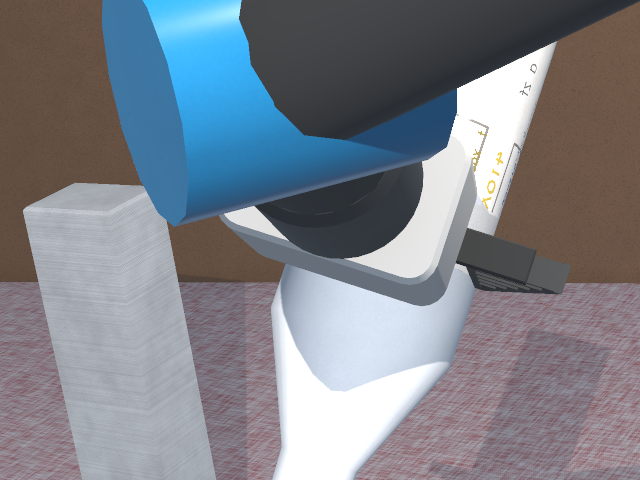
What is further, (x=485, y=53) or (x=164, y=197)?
(x=164, y=197)

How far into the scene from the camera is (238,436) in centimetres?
305.9

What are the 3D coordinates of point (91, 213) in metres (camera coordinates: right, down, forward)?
(-0.287, -0.033, 2.066)

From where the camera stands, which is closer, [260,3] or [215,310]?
[260,3]

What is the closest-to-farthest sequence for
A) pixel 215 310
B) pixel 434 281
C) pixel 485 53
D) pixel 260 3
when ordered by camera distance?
1. pixel 485 53
2. pixel 260 3
3. pixel 434 281
4. pixel 215 310

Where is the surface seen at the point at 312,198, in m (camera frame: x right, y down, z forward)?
(-0.002, -0.010, 0.409)

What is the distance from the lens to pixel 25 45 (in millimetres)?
3854

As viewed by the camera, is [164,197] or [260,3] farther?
[164,197]

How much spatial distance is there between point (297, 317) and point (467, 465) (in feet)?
7.279

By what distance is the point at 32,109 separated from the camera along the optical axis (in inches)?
153.97

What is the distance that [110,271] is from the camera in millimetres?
2082

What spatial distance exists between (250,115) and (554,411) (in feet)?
8.779

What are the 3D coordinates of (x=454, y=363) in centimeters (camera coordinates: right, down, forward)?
(26.4, 24.2, 322.5)

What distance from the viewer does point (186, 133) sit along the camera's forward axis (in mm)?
332

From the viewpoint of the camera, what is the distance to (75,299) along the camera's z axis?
7.007 feet

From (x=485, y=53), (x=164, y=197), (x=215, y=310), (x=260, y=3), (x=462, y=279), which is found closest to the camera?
(x=485, y=53)

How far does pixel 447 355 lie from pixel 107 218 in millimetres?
1445

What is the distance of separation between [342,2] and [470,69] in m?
0.027

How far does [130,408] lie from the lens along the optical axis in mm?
2152

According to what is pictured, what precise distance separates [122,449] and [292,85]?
1.902m

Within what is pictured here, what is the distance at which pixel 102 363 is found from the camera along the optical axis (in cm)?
215.1

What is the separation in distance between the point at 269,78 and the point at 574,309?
311.0cm

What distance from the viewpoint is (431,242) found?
1.621 ft
